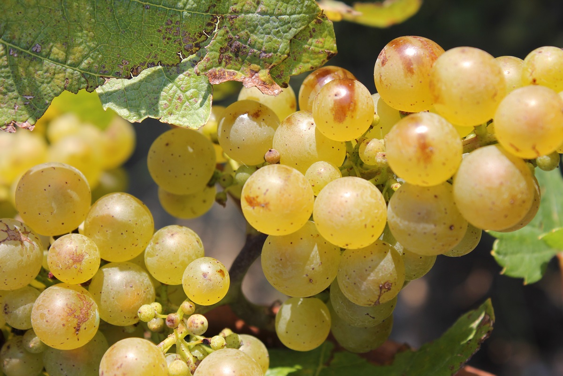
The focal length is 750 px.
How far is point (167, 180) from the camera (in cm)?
19.6
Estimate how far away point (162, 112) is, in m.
0.181
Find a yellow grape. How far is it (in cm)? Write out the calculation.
Location: (467, 85)
Edge pixels: (460, 47), (473, 125)
Apparent size = sqrt((473 - 460)^2 + (125 - 47)^2) = 79 px
Actual size: about 1.6 cm
Distance = focal length * actual size / apparent size = 750 * 1.6 / 79 = 15.2 cm
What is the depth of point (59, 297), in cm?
16.6
